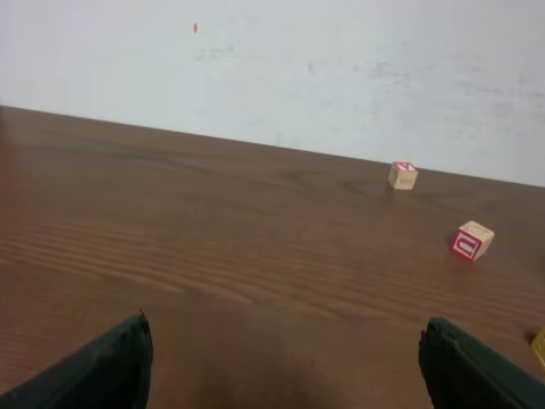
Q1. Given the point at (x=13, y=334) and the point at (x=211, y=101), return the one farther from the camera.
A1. point at (x=211, y=101)

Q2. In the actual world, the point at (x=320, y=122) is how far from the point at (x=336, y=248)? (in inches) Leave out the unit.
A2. 10.2

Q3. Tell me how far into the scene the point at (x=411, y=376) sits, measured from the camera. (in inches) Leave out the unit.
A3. 10.8

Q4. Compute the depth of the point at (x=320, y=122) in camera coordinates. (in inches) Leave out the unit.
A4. 23.2

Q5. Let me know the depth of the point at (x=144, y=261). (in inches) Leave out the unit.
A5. 14.1

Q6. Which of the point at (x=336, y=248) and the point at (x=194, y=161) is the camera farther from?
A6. point at (x=194, y=161)

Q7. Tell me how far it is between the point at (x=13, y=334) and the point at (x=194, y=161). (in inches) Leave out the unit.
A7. 12.7

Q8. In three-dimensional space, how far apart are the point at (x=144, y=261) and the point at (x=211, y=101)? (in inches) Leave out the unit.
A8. 12.9

